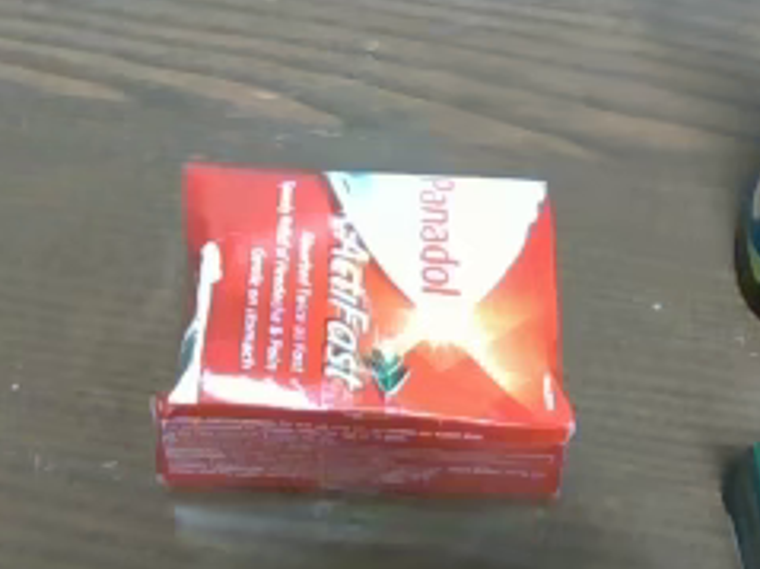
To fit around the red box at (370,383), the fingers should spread 3 inches.
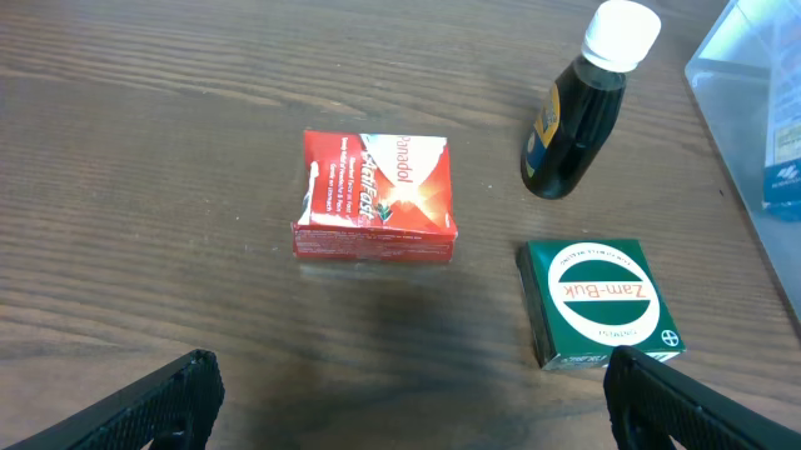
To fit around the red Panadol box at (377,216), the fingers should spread 3 inches.
